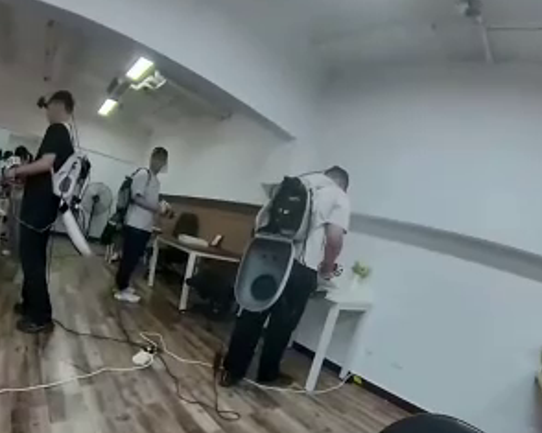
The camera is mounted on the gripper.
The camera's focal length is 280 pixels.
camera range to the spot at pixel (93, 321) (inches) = 89
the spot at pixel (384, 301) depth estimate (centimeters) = 216
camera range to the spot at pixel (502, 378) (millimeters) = 1267
